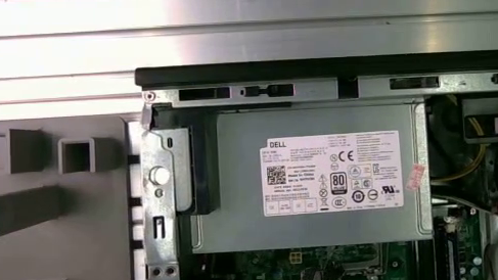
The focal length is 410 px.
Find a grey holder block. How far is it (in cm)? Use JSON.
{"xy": [14, 150], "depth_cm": 33.8}
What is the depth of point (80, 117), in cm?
37.7
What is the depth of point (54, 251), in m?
0.370
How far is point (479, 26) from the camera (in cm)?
39.0
